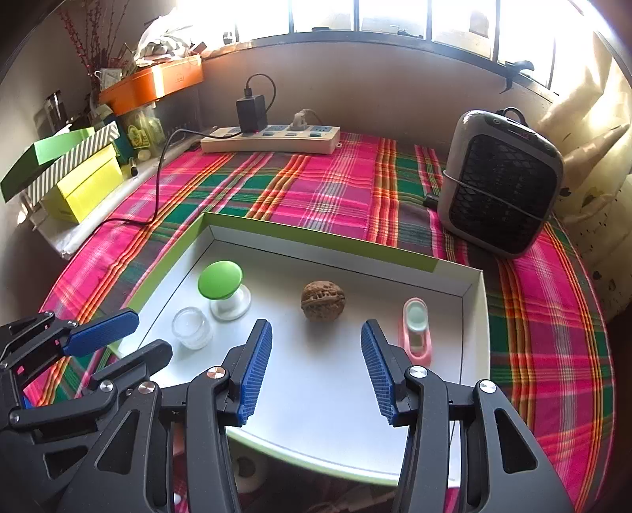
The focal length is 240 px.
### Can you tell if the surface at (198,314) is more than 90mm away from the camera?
Yes.

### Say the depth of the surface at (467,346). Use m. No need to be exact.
0.14m or so.

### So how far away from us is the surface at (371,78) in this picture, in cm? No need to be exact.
36cm.

